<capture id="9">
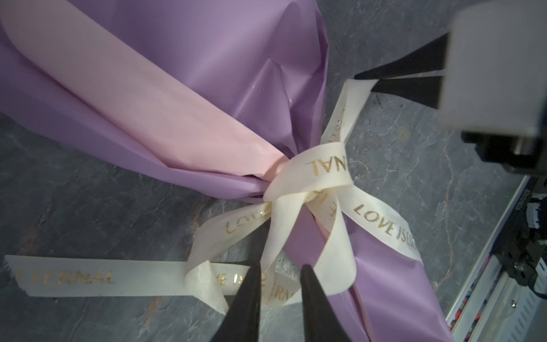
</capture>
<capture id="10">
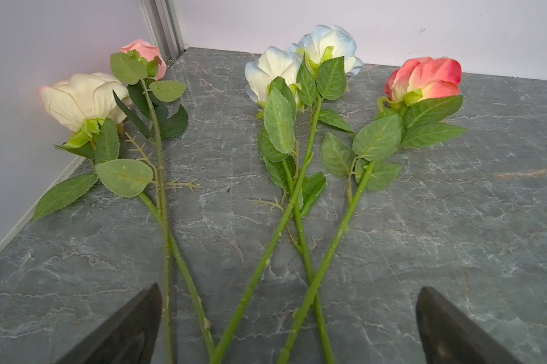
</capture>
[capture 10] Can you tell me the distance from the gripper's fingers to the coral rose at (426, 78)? 264 millimetres
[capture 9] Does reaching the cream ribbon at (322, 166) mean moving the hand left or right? Right
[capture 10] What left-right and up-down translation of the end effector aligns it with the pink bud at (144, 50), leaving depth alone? 168 millimetres left, 54 millimetres up
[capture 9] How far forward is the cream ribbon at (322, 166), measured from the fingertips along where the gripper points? 42 millimetres
